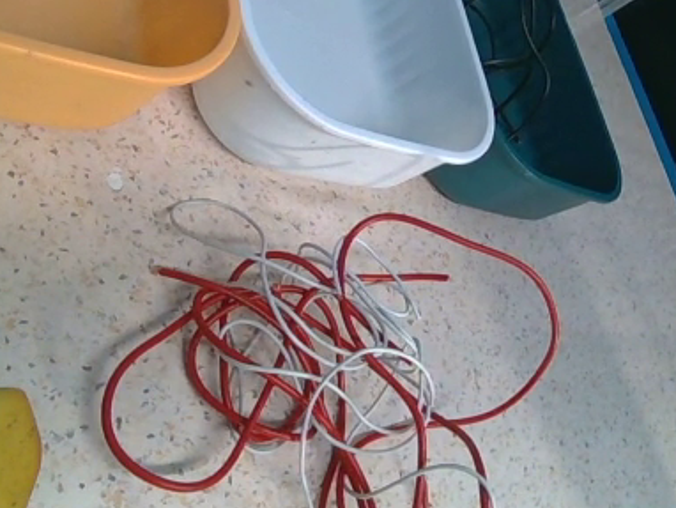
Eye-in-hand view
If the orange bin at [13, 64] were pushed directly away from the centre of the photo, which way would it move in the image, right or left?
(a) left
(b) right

(a)

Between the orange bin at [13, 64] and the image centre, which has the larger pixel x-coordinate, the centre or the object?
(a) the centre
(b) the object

(a)

